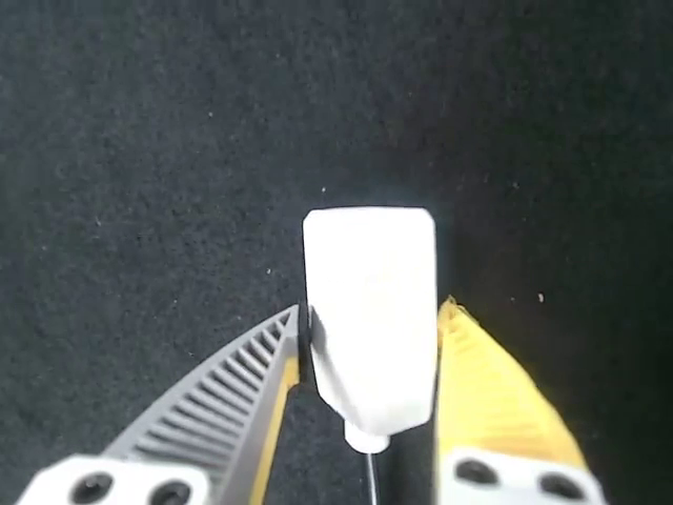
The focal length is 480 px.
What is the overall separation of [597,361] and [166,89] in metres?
0.130

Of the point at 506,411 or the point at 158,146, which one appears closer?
the point at 506,411

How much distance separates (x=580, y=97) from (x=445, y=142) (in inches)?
1.29

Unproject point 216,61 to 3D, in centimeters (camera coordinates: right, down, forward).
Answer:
(-2.8, -4.7, 12.2)

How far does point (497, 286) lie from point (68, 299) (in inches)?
4.59

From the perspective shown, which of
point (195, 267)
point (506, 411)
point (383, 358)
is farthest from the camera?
point (195, 267)

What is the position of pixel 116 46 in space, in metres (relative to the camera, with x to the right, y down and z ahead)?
(-0.054, -0.051, 0.124)

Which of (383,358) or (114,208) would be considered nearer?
(383,358)

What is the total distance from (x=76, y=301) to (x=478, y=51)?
125 millimetres

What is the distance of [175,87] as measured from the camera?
0.124m

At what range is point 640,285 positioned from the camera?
11.9cm

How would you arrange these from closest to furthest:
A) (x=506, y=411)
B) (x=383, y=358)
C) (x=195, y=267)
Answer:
(x=506, y=411) → (x=383, y=358) → (x=195, y=267)

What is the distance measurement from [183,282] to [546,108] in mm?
102

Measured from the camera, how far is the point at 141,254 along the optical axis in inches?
5.15

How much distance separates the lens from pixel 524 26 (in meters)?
0.113

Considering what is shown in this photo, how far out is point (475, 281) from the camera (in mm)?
122

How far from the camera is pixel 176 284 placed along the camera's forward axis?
13.1 centimetres

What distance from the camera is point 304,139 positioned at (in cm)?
12.2

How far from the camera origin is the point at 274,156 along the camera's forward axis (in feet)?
0.405

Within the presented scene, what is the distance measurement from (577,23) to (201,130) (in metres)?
0.095

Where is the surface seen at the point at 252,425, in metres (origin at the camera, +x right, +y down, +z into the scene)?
(-0.013, 0.033, 0.089)

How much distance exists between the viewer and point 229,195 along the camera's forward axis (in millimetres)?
126
